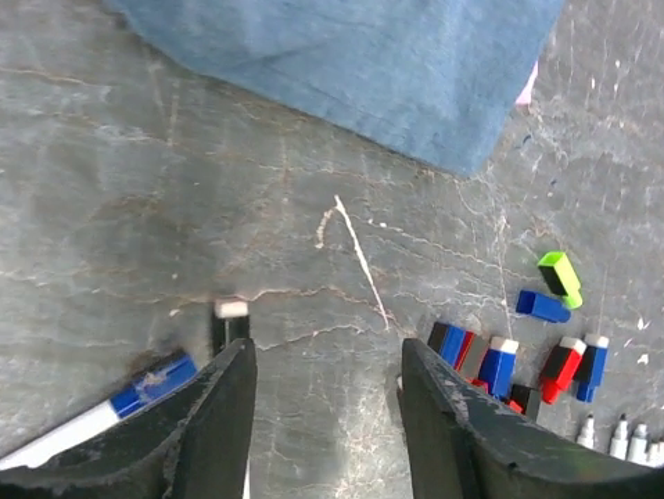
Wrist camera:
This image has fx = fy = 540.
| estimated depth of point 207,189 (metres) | 0.218 |
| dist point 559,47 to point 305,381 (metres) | 0.233 |
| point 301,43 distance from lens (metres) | 0.186 |
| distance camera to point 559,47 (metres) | 0.309 |
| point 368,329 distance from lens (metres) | 0.254 |
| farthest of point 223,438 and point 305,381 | point 305,381 |
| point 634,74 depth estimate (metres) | 0.341 |
